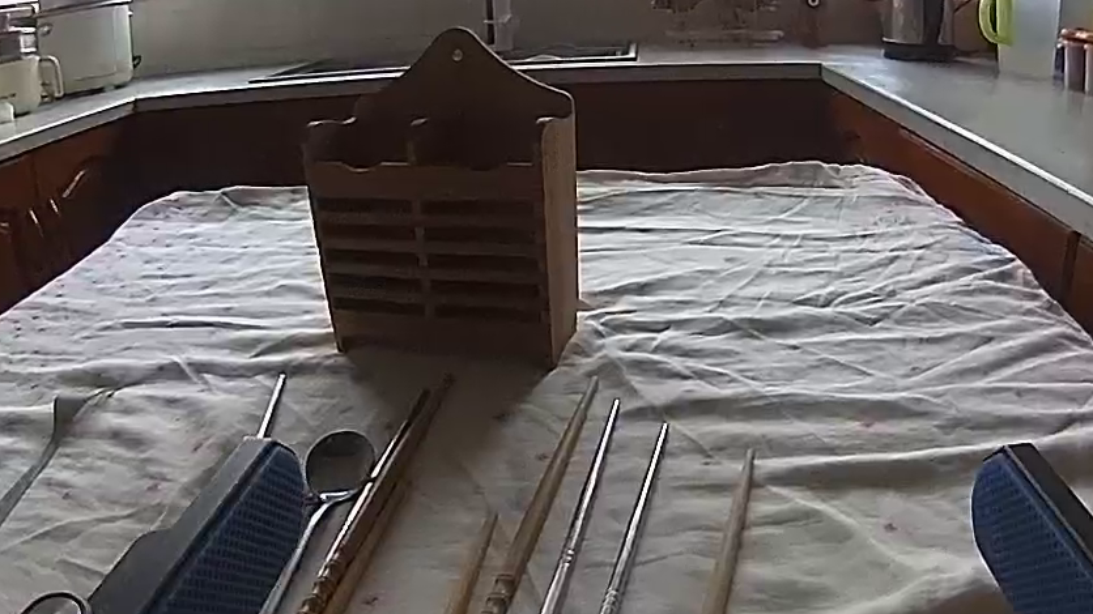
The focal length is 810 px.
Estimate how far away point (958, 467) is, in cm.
32.4
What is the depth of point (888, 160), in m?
1.071
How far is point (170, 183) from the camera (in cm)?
152.1
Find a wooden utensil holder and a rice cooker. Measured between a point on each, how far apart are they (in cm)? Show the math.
Wooden utensil holder: pixel (445, 196), depth: about 42.9 cm
Rice cooker: pixel (81, 13), depth: about 160.6 cm
Offset across the image: about 134.7 cm
Depth offset = 160.6 - 42.9 = 117.7 cm
Total distance = sqrt(offset across the image^2 + depth offset^2) = sqrt(134.7^2 + 117.7^2) = 178.9 cm
